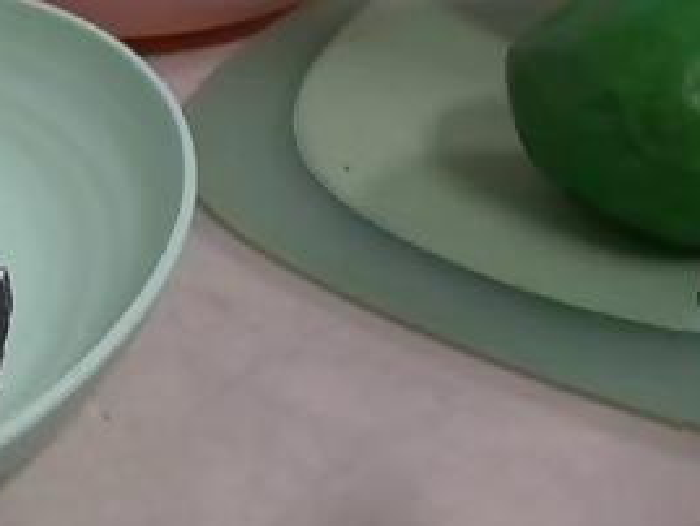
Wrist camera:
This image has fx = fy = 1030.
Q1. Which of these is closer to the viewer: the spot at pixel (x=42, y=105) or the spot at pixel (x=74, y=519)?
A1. the spot at pixel (x=74, y=519)

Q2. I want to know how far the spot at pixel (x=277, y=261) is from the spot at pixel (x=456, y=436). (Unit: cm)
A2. 5.2 cm

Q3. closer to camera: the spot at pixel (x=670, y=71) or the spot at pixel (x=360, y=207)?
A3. the spot at pixel (x=670, y=71)

